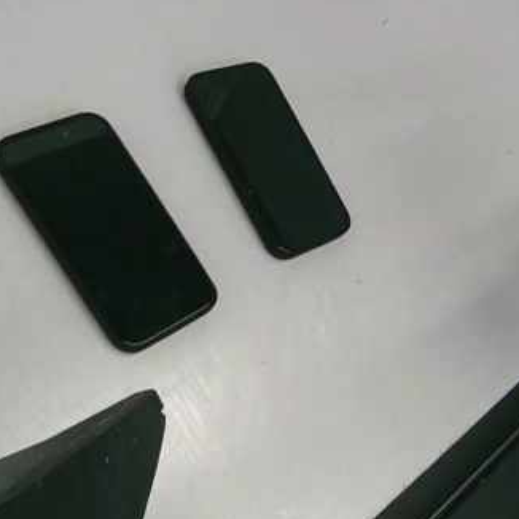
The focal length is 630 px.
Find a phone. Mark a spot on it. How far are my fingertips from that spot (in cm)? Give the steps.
Where the fingertips would meet: at (347, 405), depth ≈ 14.9 cm
Phone: at (69, 171), depth ≈ 38.3 cm
Ahead = object depth - fingertip depth = 38.3 - 14.9 = 23.4 cm
Right of the fingertips ≈ -17.4 cm
Down from the fingertips ≈ -11.7 cm
Straight-line distance = √(ahead² + right² + down²) = √(23.4² + (-17.4)² + (-11.7)²) = 31.4 cm
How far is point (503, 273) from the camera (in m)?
0.572
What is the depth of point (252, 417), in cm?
41.1
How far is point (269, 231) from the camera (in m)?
0.443
